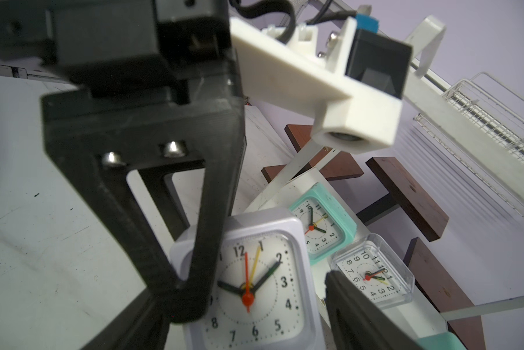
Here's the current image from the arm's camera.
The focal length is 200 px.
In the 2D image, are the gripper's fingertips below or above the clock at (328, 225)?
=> Below.
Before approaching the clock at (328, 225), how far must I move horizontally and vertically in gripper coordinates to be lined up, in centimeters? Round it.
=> 8 cm right, 5 cm down.
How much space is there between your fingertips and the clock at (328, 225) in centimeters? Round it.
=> 13 cm.
